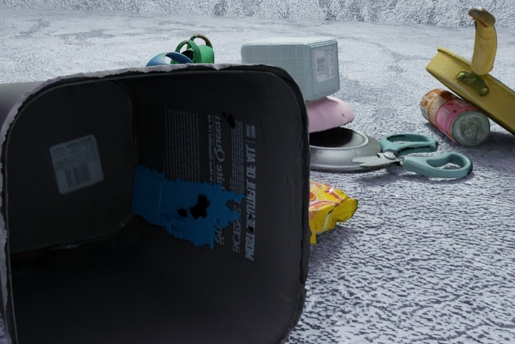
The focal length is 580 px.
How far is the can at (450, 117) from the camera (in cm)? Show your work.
Edge pixels: (422, 97), (486, 138)
True span across the view ≈ 11.7 cm
Span in the image = √((486 − 422)² + (138 − 97)²) = 76 px
Depth = focal length × true span / span in the image = 580 × 11.7 / 76 = 89.3 cm
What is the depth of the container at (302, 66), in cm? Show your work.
Edge pixels: (241, 62), (338, 62)
True span across the view ≈ 13.7 cm
Span in the image = 338 − 241 = 97 px
Depth = focal length × true span / span in the image = 580 × 13.7 / 97 = 81.9 cm
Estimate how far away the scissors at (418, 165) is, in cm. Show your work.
Edge pixels: (354, 158), (468, 174)
True span across the view ≈ 14.5 cm
Span in the image = √((468 − 354)² + (174 − 158)²) = 115 px
Depth = focal length × true span / span in the image = 580 × 14.5 / 115 = 73.1 cm
